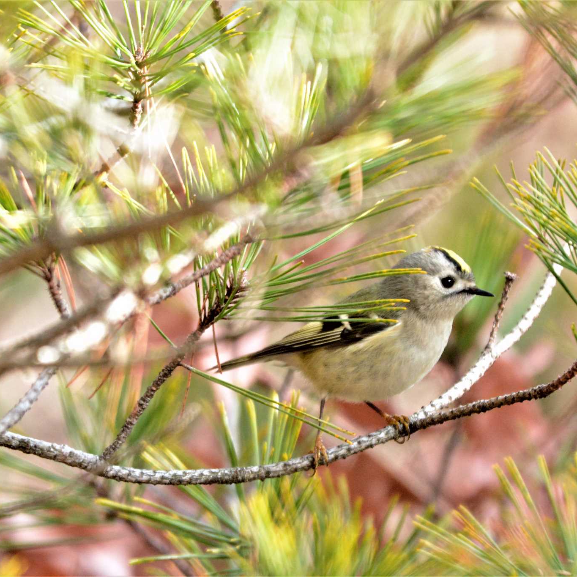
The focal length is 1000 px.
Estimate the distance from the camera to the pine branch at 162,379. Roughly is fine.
33 cm.
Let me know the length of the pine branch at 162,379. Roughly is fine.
8 cm.
